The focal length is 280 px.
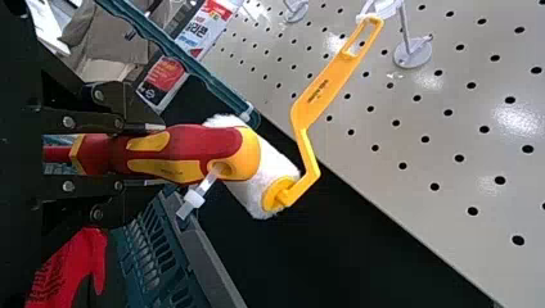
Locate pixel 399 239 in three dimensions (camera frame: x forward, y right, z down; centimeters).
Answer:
(22.6, 9.9, 7.1)

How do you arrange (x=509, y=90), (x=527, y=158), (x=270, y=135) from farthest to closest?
(x=270, y=135) → (x=509, y=90) → (x=527, y=158)

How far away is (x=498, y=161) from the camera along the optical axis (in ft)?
0.666

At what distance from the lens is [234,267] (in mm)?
298

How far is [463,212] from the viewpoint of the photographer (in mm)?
203

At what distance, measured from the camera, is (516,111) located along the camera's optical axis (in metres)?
0.208

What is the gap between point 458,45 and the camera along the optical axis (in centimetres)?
24.8

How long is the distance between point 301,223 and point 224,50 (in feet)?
0.965

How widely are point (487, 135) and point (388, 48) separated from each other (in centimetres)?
12.7

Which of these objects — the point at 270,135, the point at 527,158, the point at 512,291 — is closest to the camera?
the point at 512,291

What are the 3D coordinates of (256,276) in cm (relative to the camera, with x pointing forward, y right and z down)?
(28.0, -2.1, 12.5)

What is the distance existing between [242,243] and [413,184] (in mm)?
183

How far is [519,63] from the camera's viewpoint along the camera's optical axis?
0.219m

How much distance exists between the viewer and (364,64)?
29.1cm

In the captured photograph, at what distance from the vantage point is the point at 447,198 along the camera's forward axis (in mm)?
211

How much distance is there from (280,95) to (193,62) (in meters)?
0.150

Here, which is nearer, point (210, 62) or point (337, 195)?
point (337, 195)

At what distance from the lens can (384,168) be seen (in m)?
0.242

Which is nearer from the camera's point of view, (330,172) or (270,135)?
(330,172)

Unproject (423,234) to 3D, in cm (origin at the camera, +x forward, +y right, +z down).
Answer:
(21.0, 11.1, 6.2)

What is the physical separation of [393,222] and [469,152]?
0.264 ft

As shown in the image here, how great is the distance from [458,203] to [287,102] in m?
0.197

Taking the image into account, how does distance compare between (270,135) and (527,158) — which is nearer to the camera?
(527,158)
